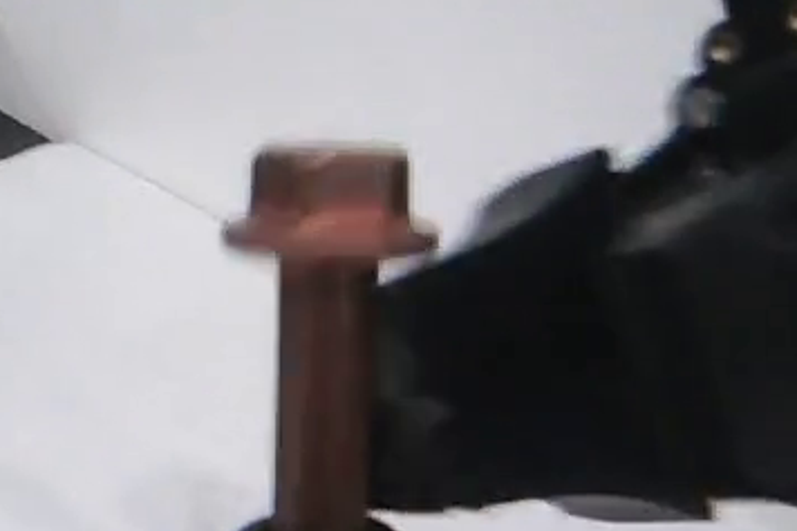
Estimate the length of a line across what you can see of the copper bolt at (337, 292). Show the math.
Real size ≈ 3.5 cm
Opposite edges: (316, 147), (368, 495)
Size in the image = sqrt((368 - 316)^2 + (495 - 147)^2) = 352 px
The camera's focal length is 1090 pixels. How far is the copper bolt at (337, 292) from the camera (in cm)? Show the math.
Depth = focal length * real size / size in the image = 1090 * 3.5 / 352 = 10.8 cm
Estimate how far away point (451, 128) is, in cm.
68.5
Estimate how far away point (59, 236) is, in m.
0.752
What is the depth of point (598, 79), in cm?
62.7
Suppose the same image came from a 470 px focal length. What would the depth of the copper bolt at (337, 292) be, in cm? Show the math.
Depth = focal length * real size / size in the image = 470 * 3.5 / 352 = 4.7 cm
